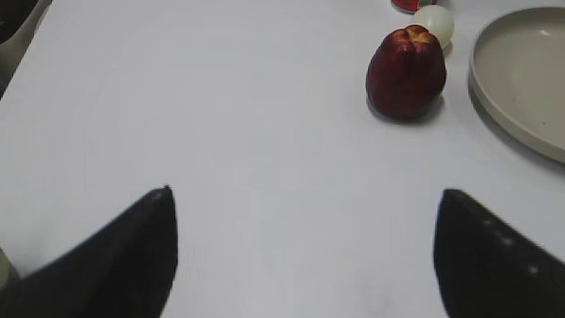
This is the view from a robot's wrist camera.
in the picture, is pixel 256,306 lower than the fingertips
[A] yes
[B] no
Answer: [A]
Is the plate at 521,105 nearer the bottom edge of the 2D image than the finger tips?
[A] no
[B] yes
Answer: [A]
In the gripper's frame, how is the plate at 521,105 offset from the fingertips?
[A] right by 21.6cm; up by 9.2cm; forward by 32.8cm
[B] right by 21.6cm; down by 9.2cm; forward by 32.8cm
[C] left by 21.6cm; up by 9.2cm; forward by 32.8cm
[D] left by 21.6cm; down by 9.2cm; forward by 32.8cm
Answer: [B]
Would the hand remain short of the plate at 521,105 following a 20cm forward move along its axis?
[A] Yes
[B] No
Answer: [A]
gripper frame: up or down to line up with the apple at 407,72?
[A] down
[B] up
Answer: [A]
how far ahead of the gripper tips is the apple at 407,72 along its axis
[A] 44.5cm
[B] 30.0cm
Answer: [B]
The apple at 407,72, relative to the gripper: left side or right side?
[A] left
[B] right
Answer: [B]
